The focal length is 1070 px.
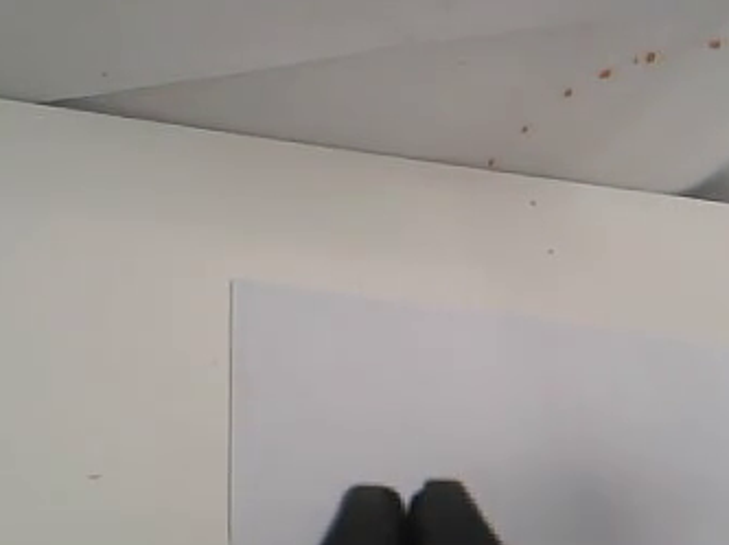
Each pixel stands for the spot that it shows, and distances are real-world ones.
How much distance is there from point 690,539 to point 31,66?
0.433 metres

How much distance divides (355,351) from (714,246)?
1.005 ft

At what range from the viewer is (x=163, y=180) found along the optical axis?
604mm

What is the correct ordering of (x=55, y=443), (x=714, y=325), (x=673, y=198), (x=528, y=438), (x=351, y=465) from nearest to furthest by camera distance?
(x=55, y=443) → (x=351, y=465) → (x=528, y=438) → (x=714, y=325) → (x=673, y=198)

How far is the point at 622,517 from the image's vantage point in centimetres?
48.7

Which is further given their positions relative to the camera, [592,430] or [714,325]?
[714,325]

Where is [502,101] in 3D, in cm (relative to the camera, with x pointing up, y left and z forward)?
(10.7, -8.7, 68.1)

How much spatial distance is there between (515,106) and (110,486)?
376mm

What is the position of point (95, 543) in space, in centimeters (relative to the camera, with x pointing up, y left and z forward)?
(-10.1, 10.0, 40.3)

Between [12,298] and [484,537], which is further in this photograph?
[12,298]

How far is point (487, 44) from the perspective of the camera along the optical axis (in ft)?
2.135

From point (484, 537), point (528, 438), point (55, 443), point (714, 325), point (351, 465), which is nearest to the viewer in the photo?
point (484, 537)

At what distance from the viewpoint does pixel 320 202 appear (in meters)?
0.630

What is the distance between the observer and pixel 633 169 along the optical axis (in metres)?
0.737

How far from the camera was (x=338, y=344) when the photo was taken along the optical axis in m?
0.531

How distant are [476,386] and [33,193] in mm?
248

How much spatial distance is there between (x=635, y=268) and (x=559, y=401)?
0.158m

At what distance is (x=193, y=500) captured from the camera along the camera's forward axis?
0.432 m

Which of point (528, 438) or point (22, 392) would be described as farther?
point (528, 438)

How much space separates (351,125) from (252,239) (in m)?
0.132

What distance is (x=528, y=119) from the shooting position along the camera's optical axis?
0.694 m

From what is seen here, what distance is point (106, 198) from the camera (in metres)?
0.577

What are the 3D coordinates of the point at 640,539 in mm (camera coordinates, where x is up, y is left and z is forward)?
(-120, -124, 479)
